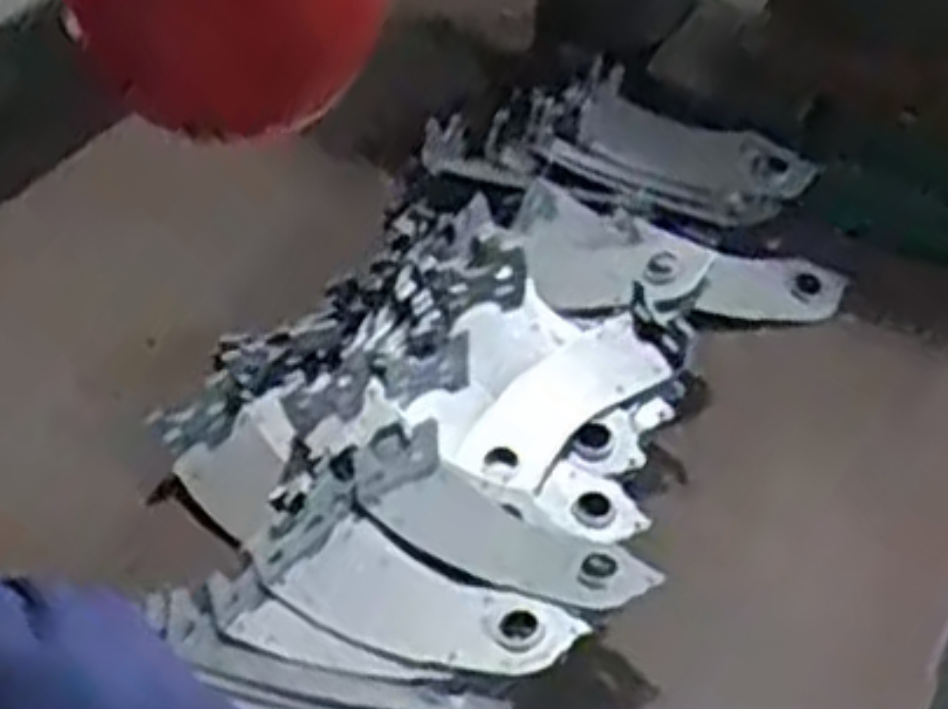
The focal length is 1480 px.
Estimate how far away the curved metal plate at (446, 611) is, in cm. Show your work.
Opposite edges: (307, 557), (550, 665)
Actual size ≈ 14.8 cm
Size in pixels = √((550 − 307)² + (665 − 557)²) = 266 px
Distance = focal length × actual size / size in pixels = 1480 × 14.8 / 266 = 82.3 cm
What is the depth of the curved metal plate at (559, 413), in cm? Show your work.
Opposite edges: (458, 465), (635, 326)
Actual size ≈ 14.5 cm
Size in pixels = √((635 − 458)² + (465 − 326)²) = 225 px
Distance = focal length × actual size / size in pixels = 1480 × 14.5 / 225 = 95.4 cm
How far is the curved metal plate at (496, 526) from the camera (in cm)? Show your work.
Opposite edges: (391, 488), (626, 604)
Actual size ≈ 15.3 cm
Size in pixels = √((626 − 391)² + (604 − 488)²) = 262 px
Distance = focal length × actual size / size in pixels = 1480 × 15.3 / 262 = 86.4 cm
